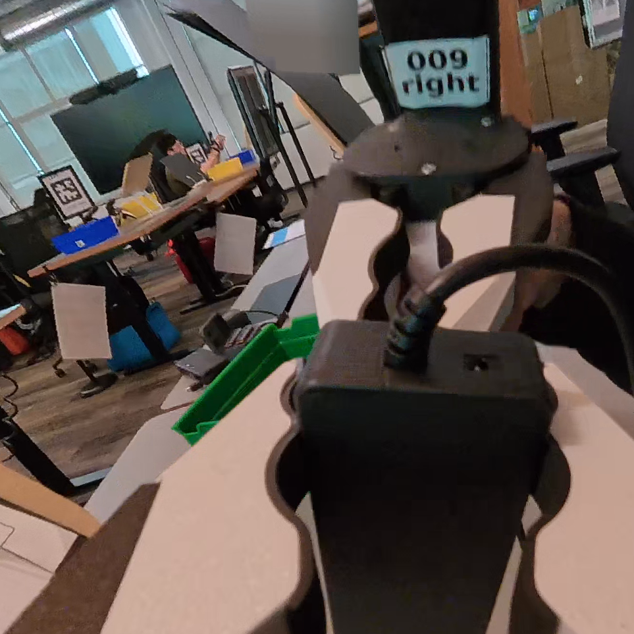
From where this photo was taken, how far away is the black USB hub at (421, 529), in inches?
Around 4 inches.
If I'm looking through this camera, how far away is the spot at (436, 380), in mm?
90 millimetres, roughly.
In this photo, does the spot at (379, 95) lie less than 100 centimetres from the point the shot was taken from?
No
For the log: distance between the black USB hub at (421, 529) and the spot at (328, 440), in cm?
Close to 3 centimetres.
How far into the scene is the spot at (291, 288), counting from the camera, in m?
That's 1.24 metres.
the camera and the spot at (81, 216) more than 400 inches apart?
No
